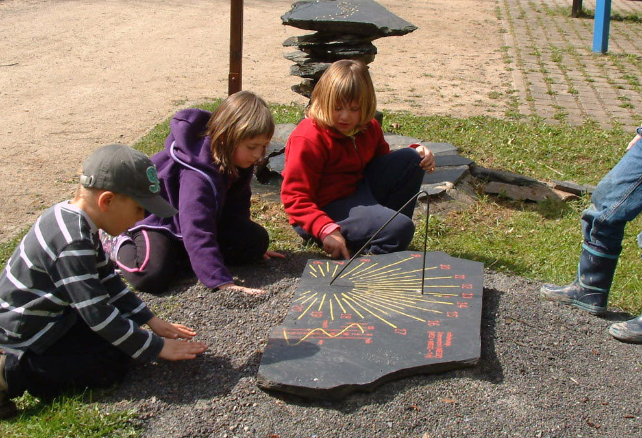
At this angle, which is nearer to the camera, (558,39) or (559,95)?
(559,95)

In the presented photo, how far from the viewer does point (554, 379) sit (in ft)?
9.55

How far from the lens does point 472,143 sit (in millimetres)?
5982

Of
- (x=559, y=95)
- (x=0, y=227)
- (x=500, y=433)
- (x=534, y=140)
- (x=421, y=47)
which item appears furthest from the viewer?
(x=421, y=47)

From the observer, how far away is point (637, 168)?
3212mm

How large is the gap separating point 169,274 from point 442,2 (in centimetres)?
1054

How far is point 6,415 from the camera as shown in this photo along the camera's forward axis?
2816 mm

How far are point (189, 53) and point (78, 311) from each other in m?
6.48

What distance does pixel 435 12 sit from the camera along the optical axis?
40.0 feet

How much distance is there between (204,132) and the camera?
371 centimetres

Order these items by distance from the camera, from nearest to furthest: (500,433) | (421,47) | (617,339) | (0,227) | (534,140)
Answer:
1. (500,433)
2. (617,339)
3. (0,227)
4. (534,140)
5. (421,47)

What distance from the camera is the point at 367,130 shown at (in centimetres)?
412

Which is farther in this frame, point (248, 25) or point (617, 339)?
point (248, 25)

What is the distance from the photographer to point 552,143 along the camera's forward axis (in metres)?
5.98

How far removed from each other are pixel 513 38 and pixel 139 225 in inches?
307

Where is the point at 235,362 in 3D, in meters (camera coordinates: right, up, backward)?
(-0.30, -0.52, -3.03)

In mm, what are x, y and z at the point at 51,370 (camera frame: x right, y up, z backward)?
(-904, -505, -2858)

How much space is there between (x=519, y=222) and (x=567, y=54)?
216 inches

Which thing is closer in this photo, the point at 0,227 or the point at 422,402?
the point at 422,402

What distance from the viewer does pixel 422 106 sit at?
703cm

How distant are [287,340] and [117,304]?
24.1 inches

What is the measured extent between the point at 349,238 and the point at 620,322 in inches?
49.3

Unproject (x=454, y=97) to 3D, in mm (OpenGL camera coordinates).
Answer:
(1204, 1100, -7393)
